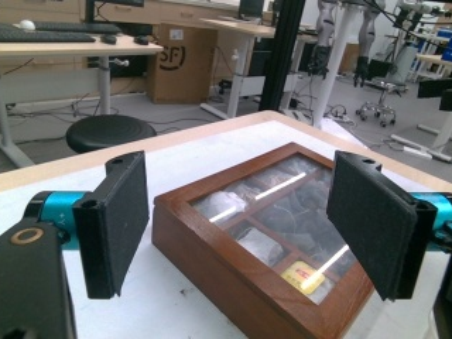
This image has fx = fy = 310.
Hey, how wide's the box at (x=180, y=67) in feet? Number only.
1.8
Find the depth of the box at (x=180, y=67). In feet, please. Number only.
8.9
